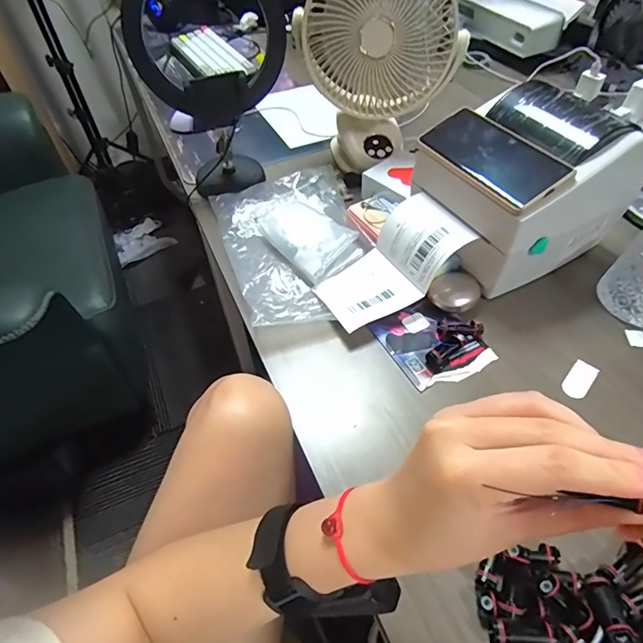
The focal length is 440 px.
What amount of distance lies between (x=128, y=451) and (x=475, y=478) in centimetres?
120.0

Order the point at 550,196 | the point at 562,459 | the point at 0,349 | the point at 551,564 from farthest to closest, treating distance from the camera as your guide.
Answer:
the point at 0,349 > the point at 550,196 > the point at 551,564 > the point at 562,459

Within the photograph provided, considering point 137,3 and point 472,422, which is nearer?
point 472,422

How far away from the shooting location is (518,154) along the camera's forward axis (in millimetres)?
469

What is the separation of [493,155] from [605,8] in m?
0.620

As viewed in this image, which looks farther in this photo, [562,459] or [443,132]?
[443,132]

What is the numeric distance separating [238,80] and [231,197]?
0.155 metres

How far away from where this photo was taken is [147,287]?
162.9cm

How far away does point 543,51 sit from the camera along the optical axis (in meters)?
0.901

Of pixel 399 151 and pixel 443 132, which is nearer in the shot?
pixel 443 132

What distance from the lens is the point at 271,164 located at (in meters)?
0.746

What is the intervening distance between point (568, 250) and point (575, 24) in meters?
0.809

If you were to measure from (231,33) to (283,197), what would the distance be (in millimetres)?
721

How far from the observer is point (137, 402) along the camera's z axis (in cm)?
114.3

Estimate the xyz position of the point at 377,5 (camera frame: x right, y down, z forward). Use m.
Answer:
(0.068, -0.386, 0.543)

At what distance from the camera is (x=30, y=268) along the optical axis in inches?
43.97

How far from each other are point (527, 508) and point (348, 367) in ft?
0.997

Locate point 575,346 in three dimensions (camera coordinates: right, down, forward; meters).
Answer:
(0.283, 0.028, 0.495)

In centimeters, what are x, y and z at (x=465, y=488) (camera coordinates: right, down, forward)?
(6.0, 6.9, 18.3)

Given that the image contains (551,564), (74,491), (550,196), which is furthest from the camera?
(74,491)

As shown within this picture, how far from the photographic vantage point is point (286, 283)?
0.564m

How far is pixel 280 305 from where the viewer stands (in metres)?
0.544

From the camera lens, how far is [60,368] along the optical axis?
96.1 cm
